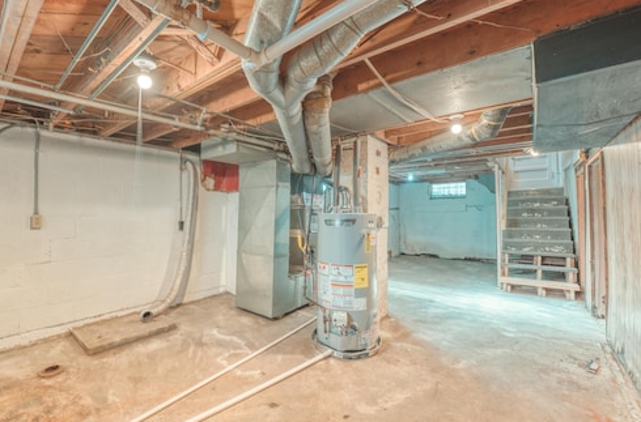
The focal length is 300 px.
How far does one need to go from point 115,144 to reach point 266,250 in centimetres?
206

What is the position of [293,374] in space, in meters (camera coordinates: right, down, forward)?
(-0.20, 1.19, 2.12)

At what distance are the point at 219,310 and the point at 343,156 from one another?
2355 mm

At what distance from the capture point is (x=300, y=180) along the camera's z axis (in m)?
3.89

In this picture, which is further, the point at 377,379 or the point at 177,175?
the point at 177,175

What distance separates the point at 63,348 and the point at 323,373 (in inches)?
91.1

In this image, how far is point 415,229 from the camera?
880 centimetres

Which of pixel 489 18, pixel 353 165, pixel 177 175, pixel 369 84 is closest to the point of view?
pixel 489 18

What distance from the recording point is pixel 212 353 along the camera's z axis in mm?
2436

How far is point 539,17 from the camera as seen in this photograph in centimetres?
147

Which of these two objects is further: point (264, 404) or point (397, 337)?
point (397, 337)

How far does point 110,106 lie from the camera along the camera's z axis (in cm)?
212

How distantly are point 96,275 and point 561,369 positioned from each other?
14.3ft

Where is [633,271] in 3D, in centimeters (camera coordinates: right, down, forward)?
(212, 41, 206)

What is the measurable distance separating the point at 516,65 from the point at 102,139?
147 inches

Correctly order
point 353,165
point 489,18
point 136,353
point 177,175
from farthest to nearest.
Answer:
point 177,175 → point 353,165 → point 136,353 → point 489,18

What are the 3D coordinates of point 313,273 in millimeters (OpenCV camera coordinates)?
(-92, 725, 3385)

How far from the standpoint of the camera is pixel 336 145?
3241 millimetres

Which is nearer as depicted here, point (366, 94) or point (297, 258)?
point (366, 94)

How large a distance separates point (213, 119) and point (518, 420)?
325 centimetres

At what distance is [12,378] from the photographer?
2.03 meters

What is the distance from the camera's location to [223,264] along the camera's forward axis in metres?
4.25

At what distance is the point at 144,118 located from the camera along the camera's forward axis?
2.42 metres
